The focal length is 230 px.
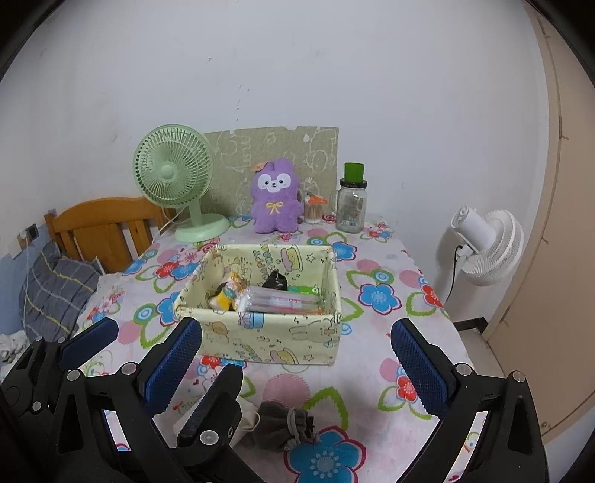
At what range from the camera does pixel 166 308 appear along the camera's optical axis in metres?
0.361

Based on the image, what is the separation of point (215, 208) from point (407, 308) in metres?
0.638

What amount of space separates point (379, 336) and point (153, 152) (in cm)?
58.0

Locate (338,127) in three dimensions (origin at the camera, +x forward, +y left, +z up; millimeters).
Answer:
(589, -126, 373)

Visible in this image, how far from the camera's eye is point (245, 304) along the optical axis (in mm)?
270

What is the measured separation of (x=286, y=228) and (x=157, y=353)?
54.2cm

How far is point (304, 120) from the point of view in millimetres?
581

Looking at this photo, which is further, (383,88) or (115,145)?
(115,145)

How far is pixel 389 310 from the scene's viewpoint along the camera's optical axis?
0.356 metres

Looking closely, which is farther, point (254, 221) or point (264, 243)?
point (254, 221)

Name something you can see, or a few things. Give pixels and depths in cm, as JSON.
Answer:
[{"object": "box", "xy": [260, 334], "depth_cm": 23.9}, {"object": "grey pouch", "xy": [285, 427], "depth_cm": 17.6}]

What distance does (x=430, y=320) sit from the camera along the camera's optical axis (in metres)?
0.326

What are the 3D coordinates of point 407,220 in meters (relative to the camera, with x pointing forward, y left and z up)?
(0.731, -0.391, 0.118)

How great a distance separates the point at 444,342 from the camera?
0.281m

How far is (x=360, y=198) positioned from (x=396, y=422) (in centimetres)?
50.0

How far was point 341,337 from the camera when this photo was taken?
1.029 feet

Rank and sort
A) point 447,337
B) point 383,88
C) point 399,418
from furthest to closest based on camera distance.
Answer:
point 383,88, point 447,337, point 399,418

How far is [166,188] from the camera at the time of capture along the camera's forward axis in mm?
460
